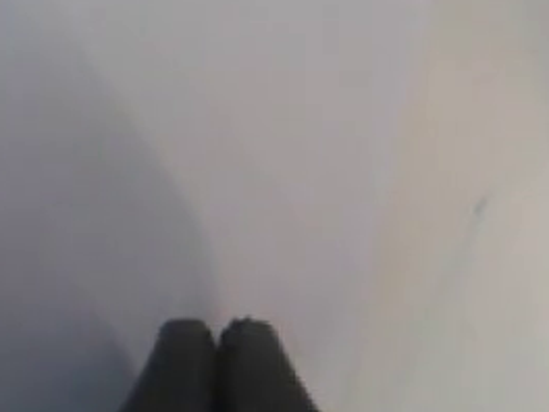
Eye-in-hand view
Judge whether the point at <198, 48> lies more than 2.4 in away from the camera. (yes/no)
yes

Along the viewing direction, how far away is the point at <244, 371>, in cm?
about 10.3 cm

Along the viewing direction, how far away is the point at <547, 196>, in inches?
about 7.2 in

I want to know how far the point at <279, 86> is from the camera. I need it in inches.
about 5.3 in

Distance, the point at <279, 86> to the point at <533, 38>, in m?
about 0.061 m

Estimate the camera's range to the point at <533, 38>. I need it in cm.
about 17.6 cm

